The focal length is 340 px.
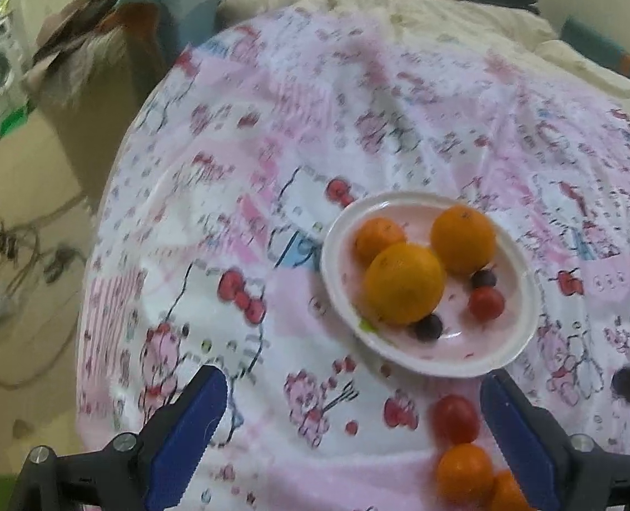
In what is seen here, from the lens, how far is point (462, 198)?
360 millimetres

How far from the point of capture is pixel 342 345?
9.52 inches

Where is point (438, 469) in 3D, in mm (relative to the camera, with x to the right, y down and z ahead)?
(79, 140, 182)

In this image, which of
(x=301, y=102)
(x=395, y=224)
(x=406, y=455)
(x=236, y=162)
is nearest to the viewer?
(x=406, y=455)

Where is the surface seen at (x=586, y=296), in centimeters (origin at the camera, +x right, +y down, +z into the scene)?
(28.7, 3.9, 27.8)

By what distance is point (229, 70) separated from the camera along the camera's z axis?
41.4cm

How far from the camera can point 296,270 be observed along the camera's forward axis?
0.28 m

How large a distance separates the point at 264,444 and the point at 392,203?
0.24 metres

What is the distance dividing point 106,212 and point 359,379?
306 millimetres

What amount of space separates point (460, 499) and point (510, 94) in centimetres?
60.7

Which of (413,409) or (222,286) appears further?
(222,286)

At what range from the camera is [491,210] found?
1.149ft

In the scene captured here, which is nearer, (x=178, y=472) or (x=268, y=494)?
(x=178, y=472)

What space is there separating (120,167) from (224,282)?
215 mm

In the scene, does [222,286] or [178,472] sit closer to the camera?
[178,472]

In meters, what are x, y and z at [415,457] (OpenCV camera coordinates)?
(0.066, 0.138, 0.197)

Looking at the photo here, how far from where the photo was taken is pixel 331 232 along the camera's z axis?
0.958ft

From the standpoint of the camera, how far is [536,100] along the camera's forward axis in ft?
1.70

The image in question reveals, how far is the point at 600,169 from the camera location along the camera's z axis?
39.6 cm

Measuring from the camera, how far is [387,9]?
79.1cm

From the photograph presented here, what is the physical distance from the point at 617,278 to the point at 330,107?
0.44 metres

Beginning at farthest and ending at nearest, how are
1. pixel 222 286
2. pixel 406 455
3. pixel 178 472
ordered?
pixel 222 286 → pixel 406 455 → pixel 178 472

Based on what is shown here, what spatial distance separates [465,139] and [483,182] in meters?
0.08
